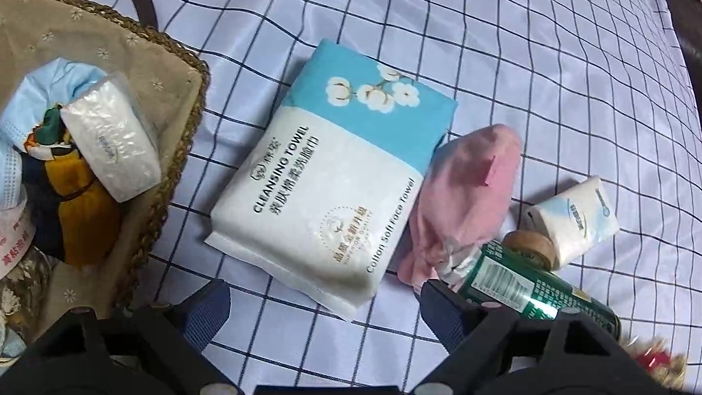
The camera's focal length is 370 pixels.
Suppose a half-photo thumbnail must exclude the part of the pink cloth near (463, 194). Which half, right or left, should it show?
Left
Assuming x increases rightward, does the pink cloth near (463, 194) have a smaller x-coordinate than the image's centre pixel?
No
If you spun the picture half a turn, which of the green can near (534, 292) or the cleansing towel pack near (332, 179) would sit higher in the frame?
The green can
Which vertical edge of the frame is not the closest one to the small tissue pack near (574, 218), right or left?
Left
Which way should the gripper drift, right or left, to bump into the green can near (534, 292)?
Right
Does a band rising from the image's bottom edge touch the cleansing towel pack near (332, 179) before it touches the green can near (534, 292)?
No
